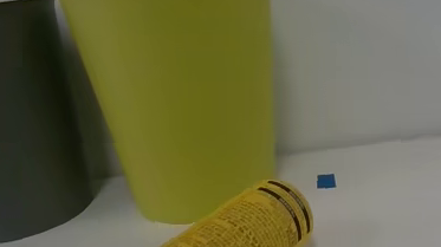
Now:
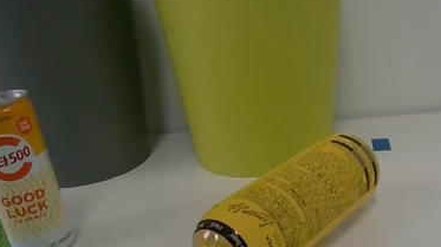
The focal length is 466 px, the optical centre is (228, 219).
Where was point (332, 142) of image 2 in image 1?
[259, 190]
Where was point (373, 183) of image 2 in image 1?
[305, 231]
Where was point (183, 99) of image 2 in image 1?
[115, 146]
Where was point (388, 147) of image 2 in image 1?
[333, 183]
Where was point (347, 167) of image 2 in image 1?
[272, 217]
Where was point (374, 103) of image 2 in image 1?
[320, 137]
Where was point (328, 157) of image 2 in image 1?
[252, 208]
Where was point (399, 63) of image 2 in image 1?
[341, 96]
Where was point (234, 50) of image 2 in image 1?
[158, 95]
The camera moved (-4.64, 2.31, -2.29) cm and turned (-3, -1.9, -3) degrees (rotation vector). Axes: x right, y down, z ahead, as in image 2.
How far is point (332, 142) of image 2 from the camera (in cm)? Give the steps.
In image 1: (259, 190)
Lens distortion: small
Without the rotation = (259, 190) rotated by (3, 1.9, 3) degrees = (277, 167)
Disparity in x = 277 − 332 = -55 px
Pixels from centre = 277 − 228 = 49 px
Depth = (focal length × move right − pixels from centre × move ahead) ÷ disparity = (466 × (-4.64) − 49 × (-2.29)) ÷ (-55) = (-2162.24 − (-112.21)) ÷ (-55) = -2050.03 ÷ (-55) = 37.3 cm
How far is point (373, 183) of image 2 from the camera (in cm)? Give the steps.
In image 1: (305, 231)
Lens distortion: small
Without the rotation = (305, 231) rotated by (3, 1.9, 3) degrees = (321, 211)
Disparity in x = 321 − 373 = -52 px
Pixels from centre = 321 − 228 = 93 px
Depth = (focal length × move right − pixels from centre × move ahead) ÷ disparity = (466 × (-4.64) − 93 × (-2.29)) ÷ (-52) = (-2162.24 − (-212.97)) ÷ (-52) = -1949.27 ÷ (-52) = 37.5 cm
